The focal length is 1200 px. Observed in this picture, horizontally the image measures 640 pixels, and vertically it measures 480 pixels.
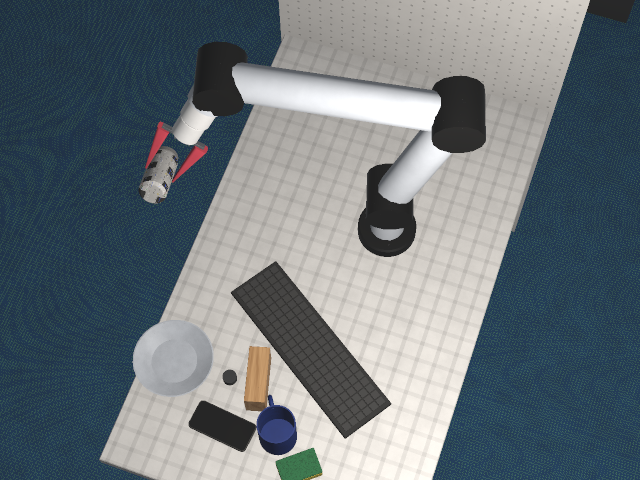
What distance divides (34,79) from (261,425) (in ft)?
5.689

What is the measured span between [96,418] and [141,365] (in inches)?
29.99

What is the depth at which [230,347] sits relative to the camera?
2.730 meters

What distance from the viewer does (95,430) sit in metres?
3.375

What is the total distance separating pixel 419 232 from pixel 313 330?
35.6 cm

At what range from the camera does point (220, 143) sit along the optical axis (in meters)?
3.754

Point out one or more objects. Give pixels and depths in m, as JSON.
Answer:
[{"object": "block", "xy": [257, 378], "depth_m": 2.623}, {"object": "keyboard", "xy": [311, 349], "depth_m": 2.711}]

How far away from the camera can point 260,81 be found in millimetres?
2391

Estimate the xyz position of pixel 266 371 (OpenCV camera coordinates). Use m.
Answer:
(-0.117, 0.289, 2.629)

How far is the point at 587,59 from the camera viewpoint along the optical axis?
3.868 meters

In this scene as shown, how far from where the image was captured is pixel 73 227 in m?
3.638

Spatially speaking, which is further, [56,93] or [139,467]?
[56,93]

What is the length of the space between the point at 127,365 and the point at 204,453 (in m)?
0.885

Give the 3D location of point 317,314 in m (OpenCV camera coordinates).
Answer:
(-0.006, 0.171, 2.746)

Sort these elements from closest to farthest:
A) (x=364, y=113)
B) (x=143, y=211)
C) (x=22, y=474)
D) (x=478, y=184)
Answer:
(x=364, y=113), (x=478, y=184), (x=22, y=474), (x=143, y=211)

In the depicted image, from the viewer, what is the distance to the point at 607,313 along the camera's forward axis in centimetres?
350.5

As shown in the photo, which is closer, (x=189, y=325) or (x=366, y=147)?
(x=189, y=325)

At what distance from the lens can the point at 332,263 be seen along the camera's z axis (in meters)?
2.814
